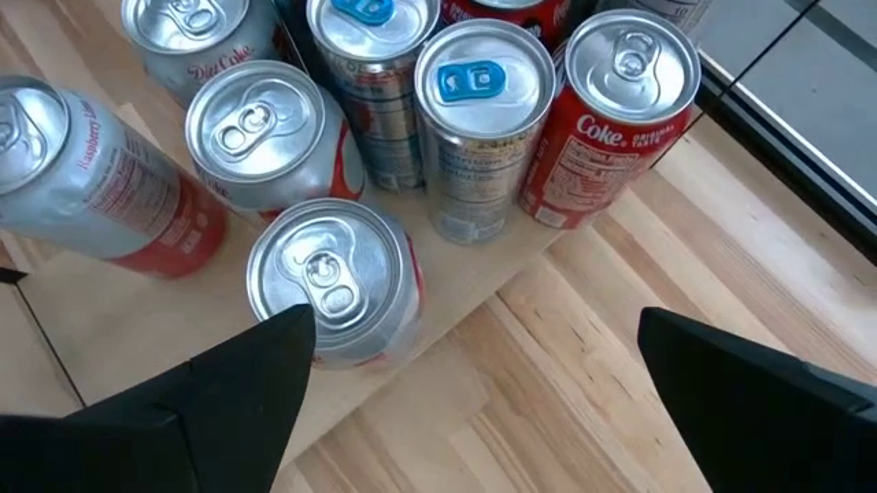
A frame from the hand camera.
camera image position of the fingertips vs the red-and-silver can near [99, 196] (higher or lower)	Lower
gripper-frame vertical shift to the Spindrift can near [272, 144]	Up by 1.3 inches
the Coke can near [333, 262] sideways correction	Left by 2.0 inches
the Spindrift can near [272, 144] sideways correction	Left by 3.1 inches
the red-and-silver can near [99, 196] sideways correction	Left by 6.1 inches
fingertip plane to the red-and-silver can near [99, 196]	3.3 inches
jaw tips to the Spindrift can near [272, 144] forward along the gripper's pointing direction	3.0 inches
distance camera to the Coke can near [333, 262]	6.1 inches
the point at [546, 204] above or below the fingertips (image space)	Above
